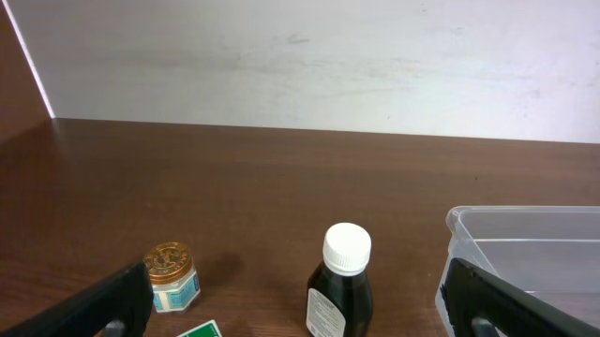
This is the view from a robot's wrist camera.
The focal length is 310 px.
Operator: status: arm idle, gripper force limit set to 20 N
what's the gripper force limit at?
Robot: 20 N
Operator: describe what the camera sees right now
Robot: A brown table with a small jar, a dark bottle with a white cap, a clear plastic bin and part of a green and white item, with gripper fingers at the bottom corners.
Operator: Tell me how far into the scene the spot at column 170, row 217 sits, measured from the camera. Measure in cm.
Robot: 38 centimeters
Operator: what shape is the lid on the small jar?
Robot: Round
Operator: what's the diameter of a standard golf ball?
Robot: About 43 mm
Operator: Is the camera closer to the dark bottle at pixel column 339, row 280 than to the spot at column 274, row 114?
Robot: Yes
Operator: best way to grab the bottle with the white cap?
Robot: Grip around its body, keep upright
